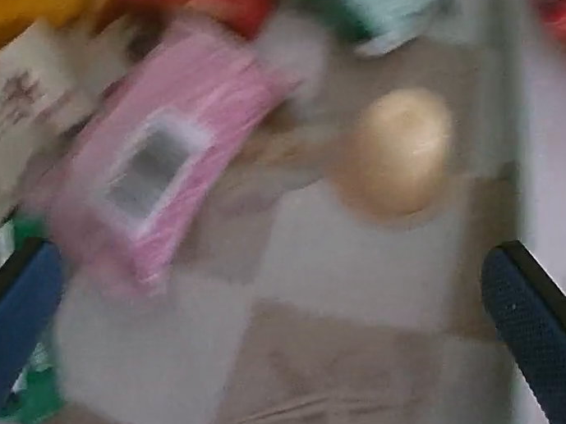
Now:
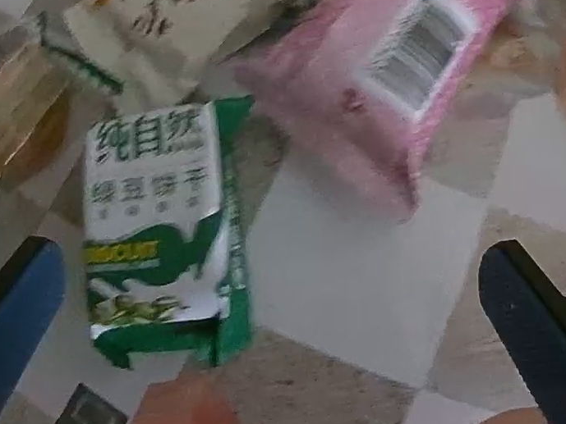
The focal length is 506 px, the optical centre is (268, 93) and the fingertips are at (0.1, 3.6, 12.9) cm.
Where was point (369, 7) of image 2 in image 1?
[104, 140]
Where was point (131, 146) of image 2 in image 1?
out of view
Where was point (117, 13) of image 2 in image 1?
out of view
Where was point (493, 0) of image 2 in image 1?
[235, 109]
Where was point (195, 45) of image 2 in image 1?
[5, 174]
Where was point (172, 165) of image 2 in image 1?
out of view
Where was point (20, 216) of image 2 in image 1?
out of view
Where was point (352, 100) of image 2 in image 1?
[90, 222]
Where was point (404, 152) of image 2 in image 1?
[132, 262]
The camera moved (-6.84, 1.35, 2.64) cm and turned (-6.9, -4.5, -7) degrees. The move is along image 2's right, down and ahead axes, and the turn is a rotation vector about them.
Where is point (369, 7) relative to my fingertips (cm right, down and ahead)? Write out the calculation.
In image 1: (104, 140)
Lens distortion: small
Without the rotation = (104, 140) rotated by (6.9, 4.5, 7) degrees = (146, 61)
Disparity in x = 146 - 369 = -223 px
Pixels from centre = 146 - 268 = -122 px
Depth = (focal length × move right - pixels from centre × move ahead) / disparity = (506 × (-6.84) - (-122) × 2.64) / (-223) = (-3461.04 - (-322.08)) / (-223) = -3138.96 / (-223) = 14.1 cm
Right of the camera = (x - centre x) × depth / focal length = (369 - 268) × 14.1 / 506 = 2.8 cm
Down from the camera = (y - centre y) × depth / focal length = (7 - 93) × 14.1 / 506 = -2.4 cm
From the fingertips = (right, down, depth) - fingertips = (2.8, -2.4, 14.1) - (0.1, 3.6, 12.9) = (2.7, -6.0, 1.2) cm
If I closed now, would that point be between the fingertips? no
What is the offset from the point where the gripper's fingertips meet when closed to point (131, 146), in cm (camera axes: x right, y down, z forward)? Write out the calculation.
In image 1: out of view, so can't triangulate
Estimated depth ≈ 14.1 cm
Right of the camera = (x - centre x) × depth / focal length = (131 - 268) × 14.1 / 506 = -3.8 cm
Down from the camera = (y - centre y) × depth / focal length = (146 - 93) × 14.1 / 506 = 1.5 cm
From the fingertips = (right, down, depth) - fingertips = (-3.8, 1.5, 14.1) - (0.1, 3.6, 12.9) = (-3.9, -2.1, 1.2) cm
If I closed now, would that point be between the fingertips? no
